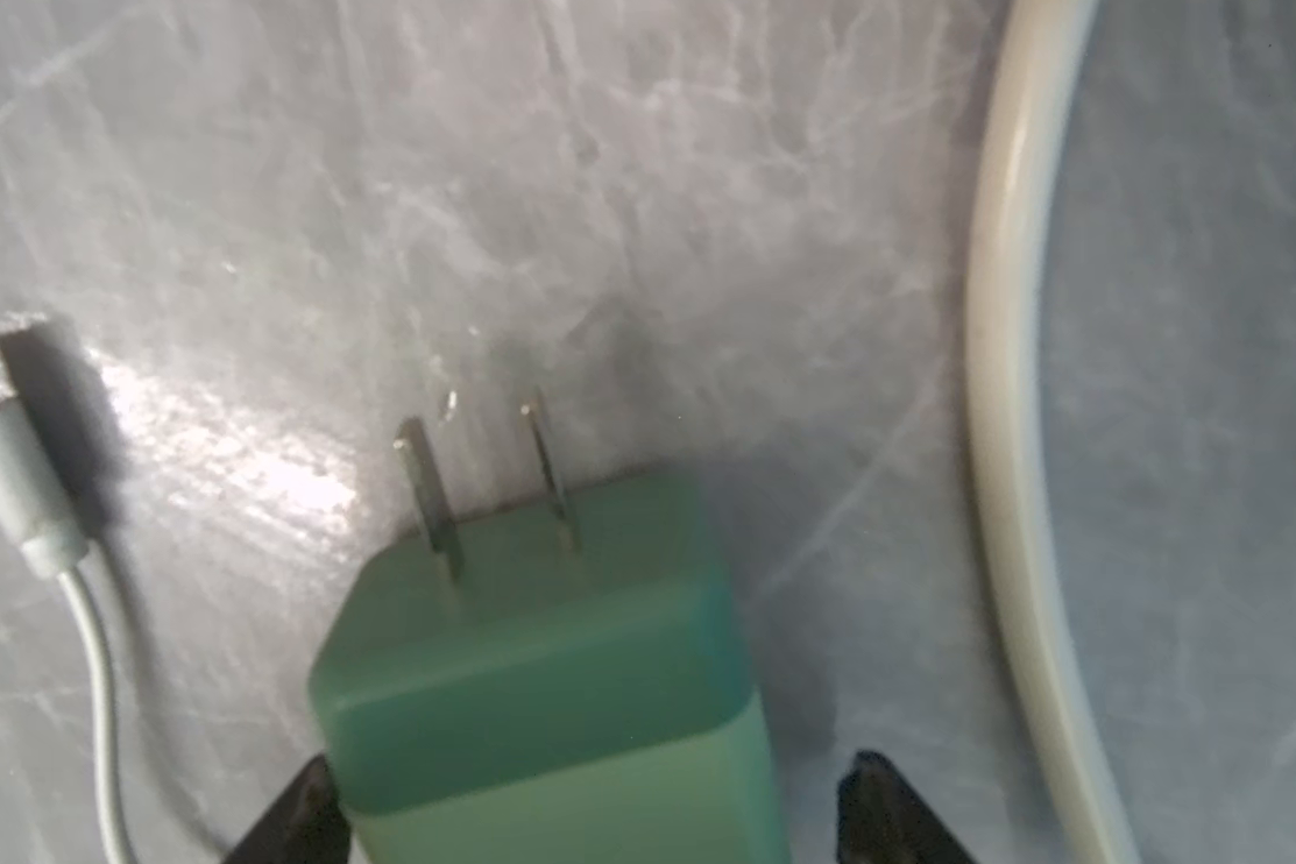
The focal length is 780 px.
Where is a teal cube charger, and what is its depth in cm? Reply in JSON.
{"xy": [532, 679], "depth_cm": 7.3}
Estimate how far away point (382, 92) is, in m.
0.09
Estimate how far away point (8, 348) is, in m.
0.09
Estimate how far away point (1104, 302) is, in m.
0.09
